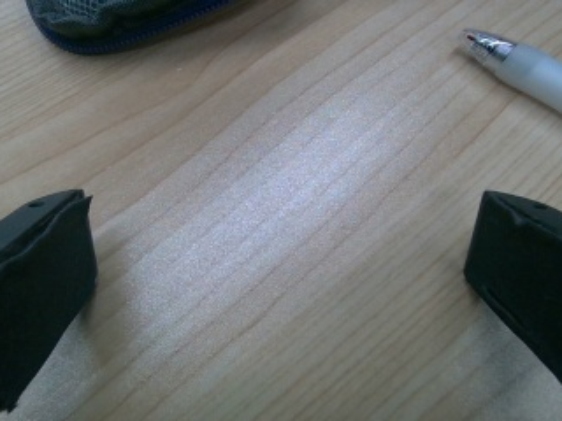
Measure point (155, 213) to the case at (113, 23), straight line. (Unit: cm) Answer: Roughly 5.9 cm.
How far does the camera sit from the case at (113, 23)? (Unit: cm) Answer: Roughly 10.9 cm.
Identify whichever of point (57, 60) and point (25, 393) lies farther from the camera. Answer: Point (57, 60).
